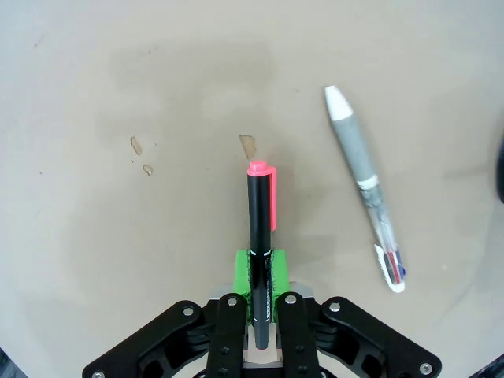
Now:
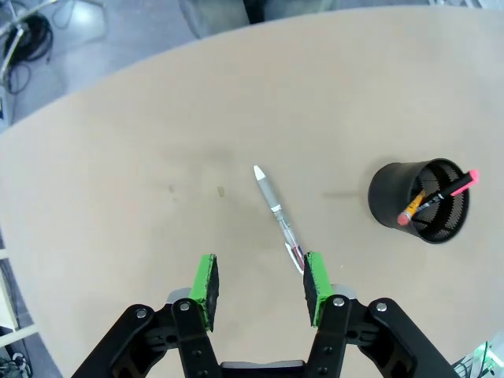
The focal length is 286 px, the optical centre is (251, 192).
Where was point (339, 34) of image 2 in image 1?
out of view
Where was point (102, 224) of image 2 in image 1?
[28, 223]
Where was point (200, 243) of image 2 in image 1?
[208, 253]
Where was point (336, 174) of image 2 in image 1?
[465, 116]
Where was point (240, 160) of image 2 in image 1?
[292, 74]
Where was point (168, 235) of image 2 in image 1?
[142, 240]
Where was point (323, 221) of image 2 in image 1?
[437, 202]
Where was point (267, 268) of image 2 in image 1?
[336, 286]
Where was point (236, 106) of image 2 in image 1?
out of view
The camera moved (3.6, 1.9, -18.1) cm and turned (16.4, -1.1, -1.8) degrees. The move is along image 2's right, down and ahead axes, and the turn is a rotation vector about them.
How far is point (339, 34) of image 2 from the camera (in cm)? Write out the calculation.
In image 1: out of view, so can't triangulate
Depth ≈ 31.3 cm
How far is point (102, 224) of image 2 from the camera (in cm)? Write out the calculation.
In image 1: (28, 223)
Lens distortion: too large to triangulate
Depth ≈ 32.4 cm
